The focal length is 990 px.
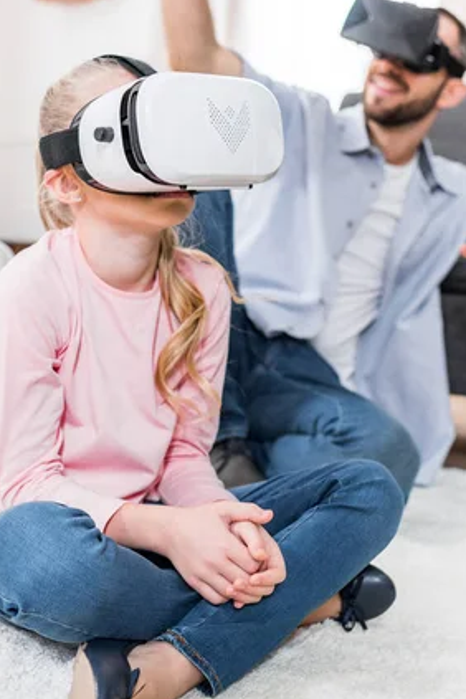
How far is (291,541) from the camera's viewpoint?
30.9 inches

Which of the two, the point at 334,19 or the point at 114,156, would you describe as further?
the point at 334,19

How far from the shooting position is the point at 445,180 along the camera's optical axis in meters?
1.52

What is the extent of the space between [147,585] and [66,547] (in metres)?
0.08

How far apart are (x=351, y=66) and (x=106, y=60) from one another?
6.54 feet

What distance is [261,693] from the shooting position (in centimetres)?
74

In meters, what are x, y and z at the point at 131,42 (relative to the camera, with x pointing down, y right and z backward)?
(-0.93, -0.31, -3.00)

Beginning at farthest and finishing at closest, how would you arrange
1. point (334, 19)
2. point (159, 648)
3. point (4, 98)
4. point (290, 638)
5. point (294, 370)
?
point (4, 98)
point (334, 19)
point (294, 370)
point (290, 638)
point (159, 648)

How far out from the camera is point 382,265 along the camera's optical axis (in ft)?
4.83

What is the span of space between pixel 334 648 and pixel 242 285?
63cm

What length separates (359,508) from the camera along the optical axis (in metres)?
0.81

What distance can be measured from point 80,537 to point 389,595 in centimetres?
32

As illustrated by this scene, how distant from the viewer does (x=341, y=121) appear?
1.45m

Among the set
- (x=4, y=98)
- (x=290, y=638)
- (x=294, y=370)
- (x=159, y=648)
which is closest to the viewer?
(x=159, y=648)

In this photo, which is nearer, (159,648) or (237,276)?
(159,648)

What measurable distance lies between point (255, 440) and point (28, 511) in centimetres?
65

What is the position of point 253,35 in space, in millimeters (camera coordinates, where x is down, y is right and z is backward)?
(-906, 60, -2853)

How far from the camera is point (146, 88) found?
2.32ft

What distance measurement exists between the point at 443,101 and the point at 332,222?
0.24 metres

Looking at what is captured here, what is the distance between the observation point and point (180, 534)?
0.73 metres

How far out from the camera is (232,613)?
738 mm

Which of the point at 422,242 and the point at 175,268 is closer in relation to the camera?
the point at 175,268

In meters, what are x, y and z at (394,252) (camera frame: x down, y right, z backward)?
(-0.14, 0.24, -1.47)
